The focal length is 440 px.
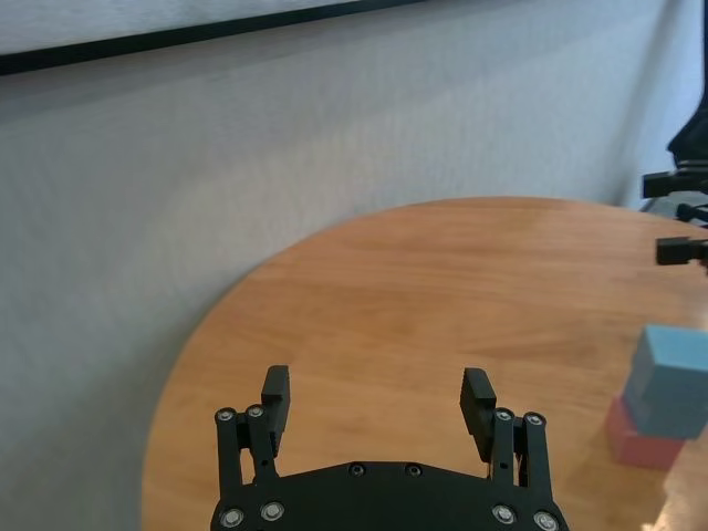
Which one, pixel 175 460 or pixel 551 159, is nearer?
pixel 175 460

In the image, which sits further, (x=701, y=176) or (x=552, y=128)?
(x=552, y=128)

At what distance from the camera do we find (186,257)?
44.4 centimetres

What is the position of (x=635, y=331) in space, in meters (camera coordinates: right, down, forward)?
(0.238, 0.051, 0.357)

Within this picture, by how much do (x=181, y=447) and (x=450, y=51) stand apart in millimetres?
618

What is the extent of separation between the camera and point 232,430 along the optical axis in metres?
0.140

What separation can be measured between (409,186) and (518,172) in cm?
37.6

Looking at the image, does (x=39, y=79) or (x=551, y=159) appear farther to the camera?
(x=551, y=159)

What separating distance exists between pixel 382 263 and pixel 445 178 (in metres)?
0.318

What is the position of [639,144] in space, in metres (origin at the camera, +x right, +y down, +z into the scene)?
(1.061, -0.458, 1.568)

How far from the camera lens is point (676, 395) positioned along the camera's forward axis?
0.732ft

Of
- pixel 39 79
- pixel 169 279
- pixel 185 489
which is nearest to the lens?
pixel 185 489

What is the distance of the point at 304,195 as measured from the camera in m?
0.528

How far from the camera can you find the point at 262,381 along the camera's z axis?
0.356 metres

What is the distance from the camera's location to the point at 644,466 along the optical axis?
0.859ft

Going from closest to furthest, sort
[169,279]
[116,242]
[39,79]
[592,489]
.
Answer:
[592,489]
[39,79]
[116,242]
[169,279]

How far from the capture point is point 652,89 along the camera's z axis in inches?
56.76

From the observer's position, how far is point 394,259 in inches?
19.23

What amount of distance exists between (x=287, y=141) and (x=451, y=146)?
338 millimetres

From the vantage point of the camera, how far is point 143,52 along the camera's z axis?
354 mm

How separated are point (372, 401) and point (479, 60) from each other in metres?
0.602

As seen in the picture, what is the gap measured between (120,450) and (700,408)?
49.9 cm

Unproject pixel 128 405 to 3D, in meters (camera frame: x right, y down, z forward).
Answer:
(-0.228, 0.140, 0.447)
